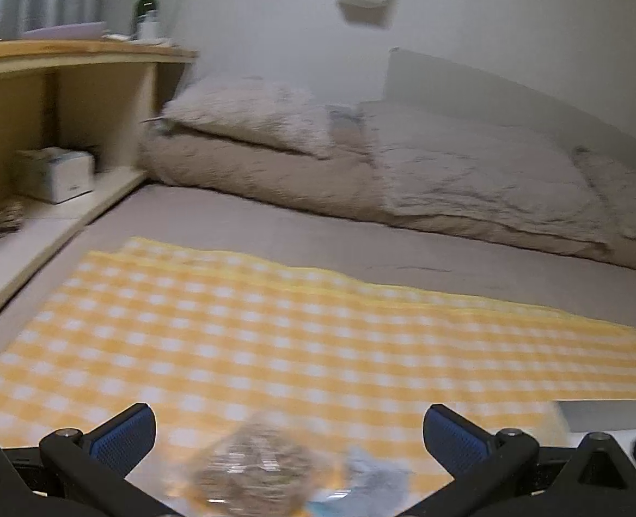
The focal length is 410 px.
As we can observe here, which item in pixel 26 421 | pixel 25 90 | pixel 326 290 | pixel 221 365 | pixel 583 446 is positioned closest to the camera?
pixel 583 446

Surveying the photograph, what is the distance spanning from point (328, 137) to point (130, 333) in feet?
2.212

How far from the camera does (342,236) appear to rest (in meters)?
0.779

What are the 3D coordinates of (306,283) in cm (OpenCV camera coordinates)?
(-1.7, 3.5, 57.7)

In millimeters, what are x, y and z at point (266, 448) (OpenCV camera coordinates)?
(-37, 139, 275)

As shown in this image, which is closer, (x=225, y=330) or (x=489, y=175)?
(x=225, y=330)

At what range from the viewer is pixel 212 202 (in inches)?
31.40

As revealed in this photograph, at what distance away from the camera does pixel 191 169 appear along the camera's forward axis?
0.824 meters

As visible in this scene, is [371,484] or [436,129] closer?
[371,484]

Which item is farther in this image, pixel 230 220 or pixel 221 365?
pixel 230 220

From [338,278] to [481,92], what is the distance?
0.916 metres

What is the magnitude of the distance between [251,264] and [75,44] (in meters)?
0.428

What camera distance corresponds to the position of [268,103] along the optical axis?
85.3 centimetres

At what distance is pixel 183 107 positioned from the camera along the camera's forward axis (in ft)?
2.646

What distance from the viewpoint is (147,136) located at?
81.8 cm

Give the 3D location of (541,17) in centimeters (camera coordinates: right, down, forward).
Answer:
(73.5, -81.4, 101.2)

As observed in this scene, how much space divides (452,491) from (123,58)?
79.5 centimetres

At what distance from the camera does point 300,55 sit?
1.091m

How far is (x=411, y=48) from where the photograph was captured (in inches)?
42.68

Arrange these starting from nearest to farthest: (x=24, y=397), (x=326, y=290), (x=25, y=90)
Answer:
(x=24, y=397) → (x=326, y=290) → (x=25, y=90)

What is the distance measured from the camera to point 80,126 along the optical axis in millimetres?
803

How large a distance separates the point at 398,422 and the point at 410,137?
0.753m

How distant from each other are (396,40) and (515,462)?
1.236 metres
